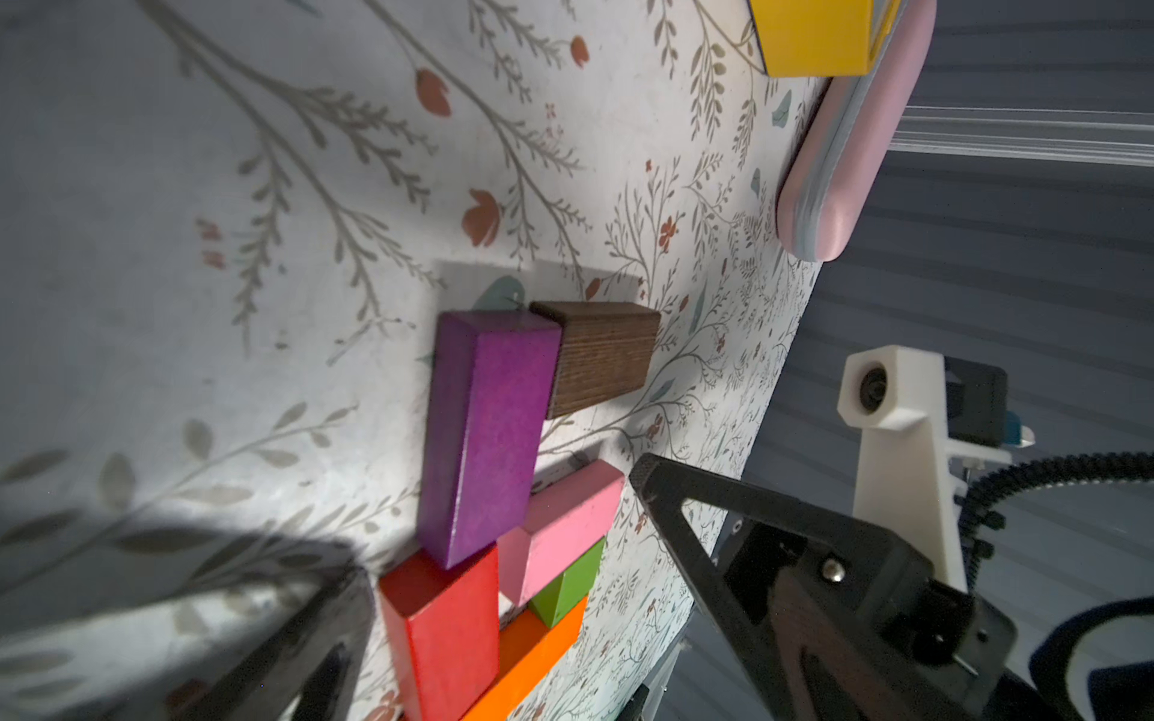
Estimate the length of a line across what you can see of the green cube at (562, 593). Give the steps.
Real size ~ 3.4 cm
Edges: (538, 616), (602, 557)
Apparent size = sqrt((602 - 538)**2 + (616 - 557)**2) = 87 px
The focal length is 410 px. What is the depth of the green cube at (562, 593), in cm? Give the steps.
Distance from the camera = focal length * real size / apparent size = 410 * 3.4 / 87 = 16.0 cm
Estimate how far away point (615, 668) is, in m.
0.337
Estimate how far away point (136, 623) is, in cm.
6.4
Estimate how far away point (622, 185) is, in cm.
12.9
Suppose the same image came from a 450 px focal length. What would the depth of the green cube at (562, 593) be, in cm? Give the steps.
Distance from the camera = focal length * real size / apparent size = 450 * 3.4 / 87 = 17.6 cm
